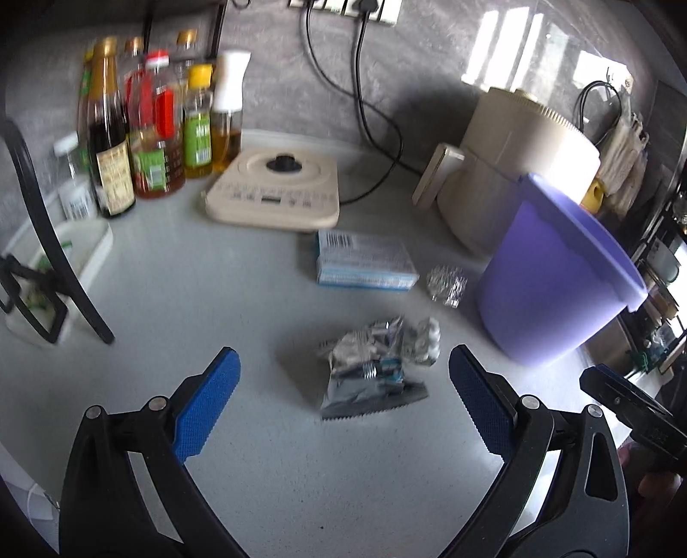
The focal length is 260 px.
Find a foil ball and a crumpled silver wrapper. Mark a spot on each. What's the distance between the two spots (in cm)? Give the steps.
Foil ball: at (447, 283), depth ≈ 26.5 cm
Crumpled silver wrapper: at (369, 369), depth ≈ 16.3 cm
Offset in the image plane ≈ 10.7 cm
Depth offset = 26.5 - 16.3 = 10.2 cm
Total distance = √(offset in the image plane² + depth offset²) = √(10.7² + 10.2²) = 14.8 cm
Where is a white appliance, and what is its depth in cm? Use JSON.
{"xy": [515, 172], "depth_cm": 26.9}
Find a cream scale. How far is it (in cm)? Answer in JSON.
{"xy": [275, 193], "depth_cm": 31.9}
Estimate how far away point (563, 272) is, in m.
0.163
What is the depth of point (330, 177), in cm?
38.5
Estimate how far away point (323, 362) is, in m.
0.206
